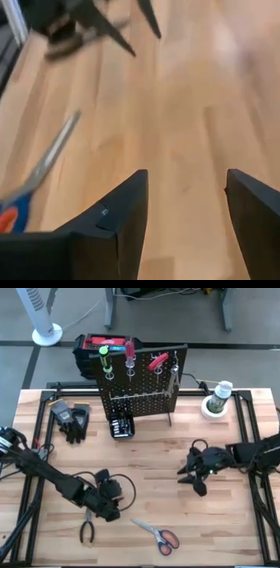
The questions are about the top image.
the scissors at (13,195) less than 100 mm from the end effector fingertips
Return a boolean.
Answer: false
